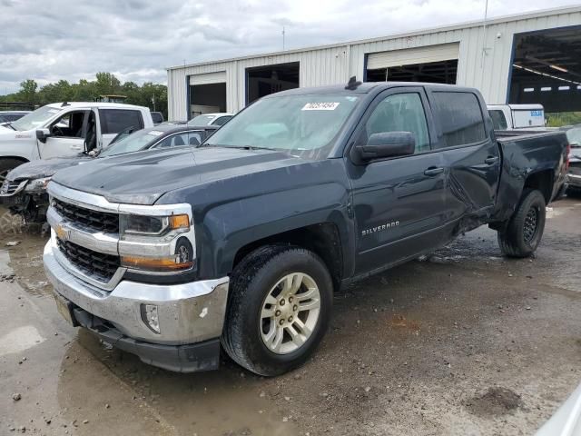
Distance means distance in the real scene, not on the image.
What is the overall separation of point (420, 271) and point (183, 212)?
11.6 feet

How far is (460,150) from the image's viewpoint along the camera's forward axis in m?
4.27

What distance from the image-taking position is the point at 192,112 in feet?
92.3

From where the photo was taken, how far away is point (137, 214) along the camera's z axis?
2465 mm

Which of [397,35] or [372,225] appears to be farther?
[397,35]

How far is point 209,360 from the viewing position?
2.64 m

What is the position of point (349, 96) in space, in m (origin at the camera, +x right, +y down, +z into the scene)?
(0.46, -0.96, 3.68)

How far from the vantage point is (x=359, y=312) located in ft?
13.6

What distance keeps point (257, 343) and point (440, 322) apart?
1865 mm

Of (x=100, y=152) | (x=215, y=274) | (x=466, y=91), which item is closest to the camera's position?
(x=215, y=274)

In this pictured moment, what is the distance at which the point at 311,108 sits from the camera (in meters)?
3.75

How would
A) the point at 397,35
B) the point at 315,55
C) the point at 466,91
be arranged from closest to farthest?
1. the point at 466,91
2. the point at 397,35
3. the point at 315,55

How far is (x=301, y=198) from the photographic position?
2.93m

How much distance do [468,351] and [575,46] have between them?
2047cm

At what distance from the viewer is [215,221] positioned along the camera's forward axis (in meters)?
2.53

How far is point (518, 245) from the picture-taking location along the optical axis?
5469mm

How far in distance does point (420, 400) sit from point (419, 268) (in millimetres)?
2704

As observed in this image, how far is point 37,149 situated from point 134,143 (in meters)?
2.82

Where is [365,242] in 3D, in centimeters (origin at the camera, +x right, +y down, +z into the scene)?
(54, 17, 337)

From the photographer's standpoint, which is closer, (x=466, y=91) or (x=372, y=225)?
(x=372, y=225)

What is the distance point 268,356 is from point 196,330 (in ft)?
1.88

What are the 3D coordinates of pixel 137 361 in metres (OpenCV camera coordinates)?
(-1.09, 1.02, 3.31)
